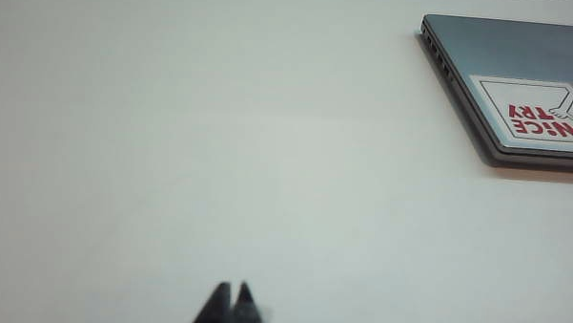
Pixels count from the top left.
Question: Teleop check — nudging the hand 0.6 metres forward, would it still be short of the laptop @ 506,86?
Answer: no

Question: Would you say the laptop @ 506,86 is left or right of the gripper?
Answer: right

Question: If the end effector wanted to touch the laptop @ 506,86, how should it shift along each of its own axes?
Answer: right by 0.205 metres; down by 0.073 metres; forward by 0.280 metres

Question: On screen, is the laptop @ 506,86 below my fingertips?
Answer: no

